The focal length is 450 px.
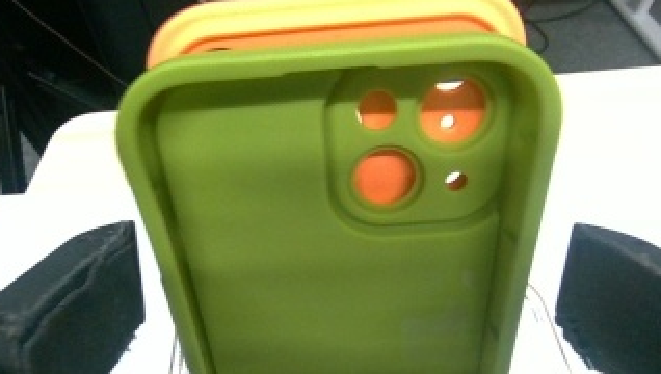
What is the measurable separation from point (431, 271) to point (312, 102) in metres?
0.04

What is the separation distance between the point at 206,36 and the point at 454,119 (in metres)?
0.05

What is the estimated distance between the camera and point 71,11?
3.546 feet

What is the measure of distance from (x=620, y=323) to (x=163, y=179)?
0.09 m

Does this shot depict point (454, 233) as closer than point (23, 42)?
Yes

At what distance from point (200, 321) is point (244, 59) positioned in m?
0.06

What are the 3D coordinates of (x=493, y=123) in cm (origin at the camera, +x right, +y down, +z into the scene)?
(3.1, -1.2, 8.7)

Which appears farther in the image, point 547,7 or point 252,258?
point 547,7

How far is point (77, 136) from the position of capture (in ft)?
1.06

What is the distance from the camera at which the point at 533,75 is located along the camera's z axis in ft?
0.25

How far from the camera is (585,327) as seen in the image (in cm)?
8.6

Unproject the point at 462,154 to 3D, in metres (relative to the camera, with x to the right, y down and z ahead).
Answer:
(0.026, -0.006, 0.089)

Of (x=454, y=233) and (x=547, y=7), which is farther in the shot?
(x=547, y=7)

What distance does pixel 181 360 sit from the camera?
0.641 feet

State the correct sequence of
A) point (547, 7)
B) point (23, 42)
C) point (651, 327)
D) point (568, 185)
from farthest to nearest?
point (547, 7) > point (23, 42) > point (568, 185) > point (651, 327)

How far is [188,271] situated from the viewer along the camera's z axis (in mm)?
94

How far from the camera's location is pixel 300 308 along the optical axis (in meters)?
0.10

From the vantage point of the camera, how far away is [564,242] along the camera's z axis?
22.1cm

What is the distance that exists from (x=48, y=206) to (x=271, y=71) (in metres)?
0.24

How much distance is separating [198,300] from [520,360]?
14.4 cm

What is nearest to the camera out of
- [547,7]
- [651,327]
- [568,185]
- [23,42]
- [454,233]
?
[651,327]

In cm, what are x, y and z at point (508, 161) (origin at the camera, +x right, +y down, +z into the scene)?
(3.4, -0.5, 8.9)

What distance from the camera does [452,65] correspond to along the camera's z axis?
0.08 m
